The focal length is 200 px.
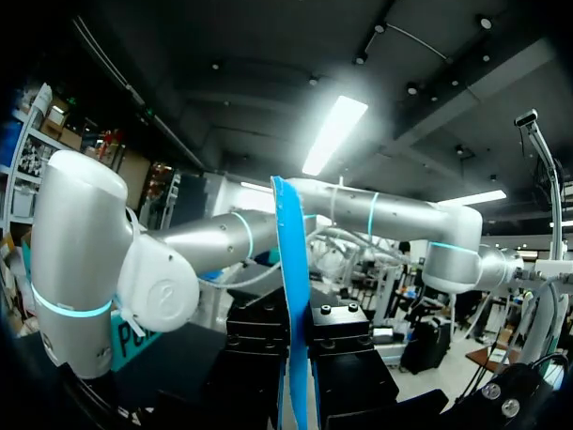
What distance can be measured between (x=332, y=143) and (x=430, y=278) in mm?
2187

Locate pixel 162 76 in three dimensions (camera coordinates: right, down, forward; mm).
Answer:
(-1692, -1858, 1788)

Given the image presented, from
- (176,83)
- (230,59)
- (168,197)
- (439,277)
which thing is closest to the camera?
(439,277)

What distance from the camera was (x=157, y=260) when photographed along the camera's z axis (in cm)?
14.5

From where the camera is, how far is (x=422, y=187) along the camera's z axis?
3.21 m

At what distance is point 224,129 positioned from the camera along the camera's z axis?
10.930ft

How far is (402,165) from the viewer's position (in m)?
2.83

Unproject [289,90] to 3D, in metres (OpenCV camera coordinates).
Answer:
(0.022, -1.516, 2.083)

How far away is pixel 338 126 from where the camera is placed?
1895 millimetres

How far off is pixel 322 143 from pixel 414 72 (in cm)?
140.5

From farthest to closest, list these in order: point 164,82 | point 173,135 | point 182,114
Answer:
point 173,135
point 182,114
point 164,82

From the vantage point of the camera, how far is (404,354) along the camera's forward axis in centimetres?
138.5

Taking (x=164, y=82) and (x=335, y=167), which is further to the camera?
(x=335, y=167)

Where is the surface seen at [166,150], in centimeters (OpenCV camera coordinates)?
(-270.4, -144.2, 371.4)

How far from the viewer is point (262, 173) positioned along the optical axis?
4381 millimetres

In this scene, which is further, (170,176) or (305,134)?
(170,176)

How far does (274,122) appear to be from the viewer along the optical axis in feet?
9.16

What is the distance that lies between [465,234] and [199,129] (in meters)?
3.88

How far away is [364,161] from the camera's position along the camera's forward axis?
292.8 centimetres

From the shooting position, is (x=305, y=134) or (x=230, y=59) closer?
(x=230, y=59)

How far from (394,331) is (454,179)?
2.62m

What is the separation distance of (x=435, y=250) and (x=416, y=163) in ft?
9.96

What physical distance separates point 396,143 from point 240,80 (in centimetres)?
210.0
